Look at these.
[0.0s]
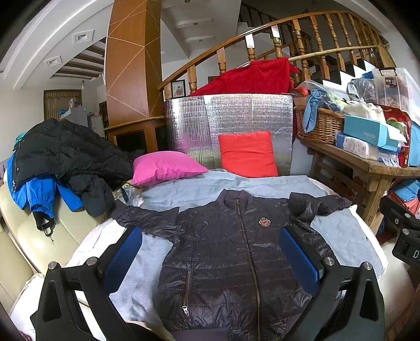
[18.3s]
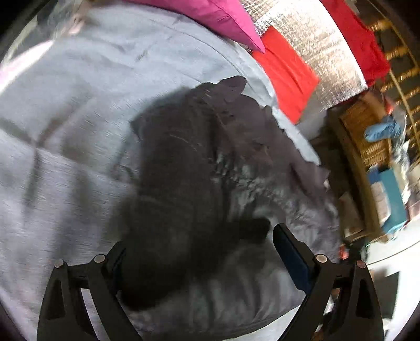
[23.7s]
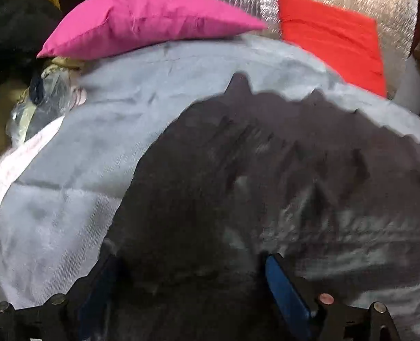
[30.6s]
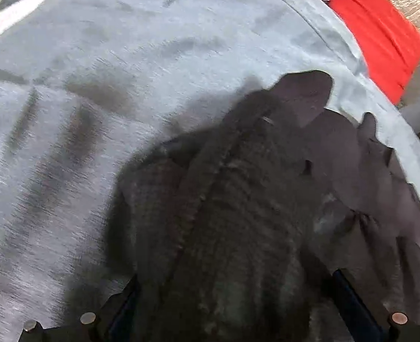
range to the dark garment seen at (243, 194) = 4 inches
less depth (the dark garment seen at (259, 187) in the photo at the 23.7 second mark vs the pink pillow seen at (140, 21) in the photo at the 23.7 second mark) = the dark garment
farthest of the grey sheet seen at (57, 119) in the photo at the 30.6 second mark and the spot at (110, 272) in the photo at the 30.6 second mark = the grey sheet seen at (57, 119) in the photo at the 30.6 second mark
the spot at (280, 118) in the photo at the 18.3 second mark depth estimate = 18 inches
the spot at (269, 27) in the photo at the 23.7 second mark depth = 27 inches
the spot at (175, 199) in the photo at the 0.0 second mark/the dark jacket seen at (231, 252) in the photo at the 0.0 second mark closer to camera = the dark jacket seen at (231, 252) in the photo at the 0.0 second mark
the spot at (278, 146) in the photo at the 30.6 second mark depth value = 4 inches
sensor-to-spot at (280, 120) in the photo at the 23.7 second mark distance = 8 inches
